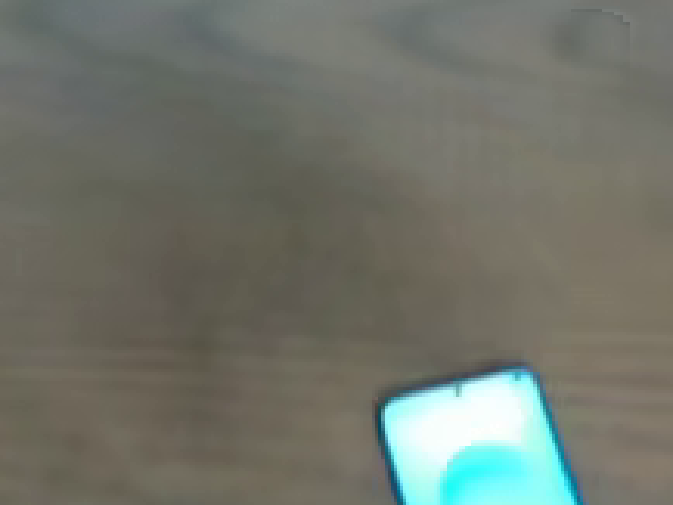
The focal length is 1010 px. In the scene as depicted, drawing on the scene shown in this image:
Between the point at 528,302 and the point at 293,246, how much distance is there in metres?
0.114

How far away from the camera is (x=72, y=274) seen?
0.452 metres

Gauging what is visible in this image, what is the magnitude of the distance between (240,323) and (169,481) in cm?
7.4

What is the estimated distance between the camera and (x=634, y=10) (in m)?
0.567

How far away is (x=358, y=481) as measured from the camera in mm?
428

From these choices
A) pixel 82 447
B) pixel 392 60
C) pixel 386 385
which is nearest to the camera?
pixel 82 447

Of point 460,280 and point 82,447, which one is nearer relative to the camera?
point 82,447

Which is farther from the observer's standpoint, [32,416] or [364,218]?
[364,218]

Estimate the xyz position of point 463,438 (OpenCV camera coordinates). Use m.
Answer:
(0.054, 0.078, 0.432)

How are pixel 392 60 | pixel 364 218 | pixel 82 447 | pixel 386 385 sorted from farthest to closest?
pixel 392 60 → pixel 364 218 → pixel 386 385 → pixel 82 447

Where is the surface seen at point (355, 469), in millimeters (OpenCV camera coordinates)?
(8, 91, 431)

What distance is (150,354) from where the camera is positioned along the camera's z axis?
0.441m

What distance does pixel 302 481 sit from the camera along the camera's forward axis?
425 millimetres

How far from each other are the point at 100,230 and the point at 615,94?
0.280m

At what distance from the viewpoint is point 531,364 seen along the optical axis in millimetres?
462

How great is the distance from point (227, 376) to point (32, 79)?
0.179 metres

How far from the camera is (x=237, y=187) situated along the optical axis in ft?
1.581

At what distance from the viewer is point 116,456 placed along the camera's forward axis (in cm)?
42.0

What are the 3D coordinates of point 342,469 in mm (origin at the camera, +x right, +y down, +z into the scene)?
(3, 90, 430)

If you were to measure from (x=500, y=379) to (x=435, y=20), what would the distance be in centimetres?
20.9

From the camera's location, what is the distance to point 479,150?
0.510 m

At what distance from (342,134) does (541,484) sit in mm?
193
